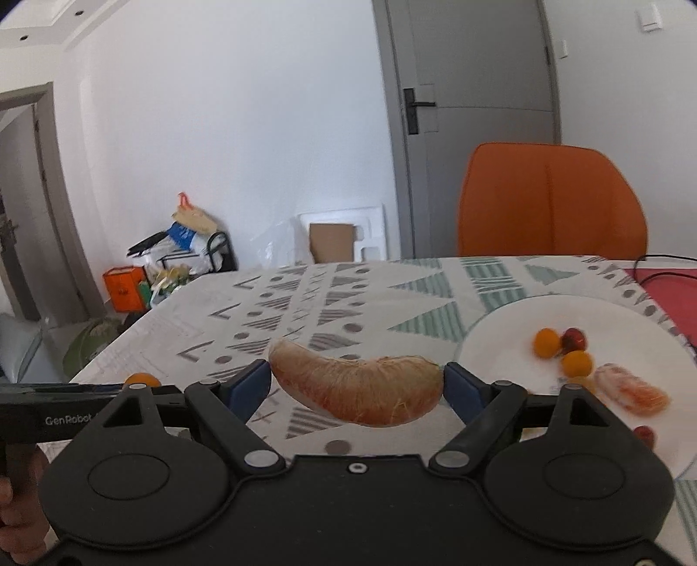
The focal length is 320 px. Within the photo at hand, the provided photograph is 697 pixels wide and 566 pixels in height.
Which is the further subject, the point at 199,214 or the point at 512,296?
the point at 199,214

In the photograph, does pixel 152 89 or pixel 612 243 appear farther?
pixel 152 89

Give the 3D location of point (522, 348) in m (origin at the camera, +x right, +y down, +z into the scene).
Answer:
(0.135, 0.049, 0.241)

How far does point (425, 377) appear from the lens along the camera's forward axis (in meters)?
0.12

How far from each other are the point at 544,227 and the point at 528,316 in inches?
18.94

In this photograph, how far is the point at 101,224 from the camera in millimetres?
1927

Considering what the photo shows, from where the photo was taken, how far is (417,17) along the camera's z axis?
1.13 meters

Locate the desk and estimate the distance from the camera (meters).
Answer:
[305, 296], 0.401 meters

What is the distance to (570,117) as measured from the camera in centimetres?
112.2

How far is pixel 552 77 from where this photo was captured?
1128 millimetres

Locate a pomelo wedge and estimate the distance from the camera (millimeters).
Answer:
(354, 390), 116 millimeters

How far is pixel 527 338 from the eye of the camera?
0.804ft

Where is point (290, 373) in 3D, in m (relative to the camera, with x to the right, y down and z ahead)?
(-0.027, 0.034, 0.126)

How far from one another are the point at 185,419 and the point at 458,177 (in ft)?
5.25

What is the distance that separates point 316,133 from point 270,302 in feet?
4.42

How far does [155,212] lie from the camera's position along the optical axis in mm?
1805

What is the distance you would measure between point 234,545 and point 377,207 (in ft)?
5.36

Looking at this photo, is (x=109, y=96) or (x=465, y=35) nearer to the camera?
(x=465, y=35)

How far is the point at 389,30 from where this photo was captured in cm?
118.2
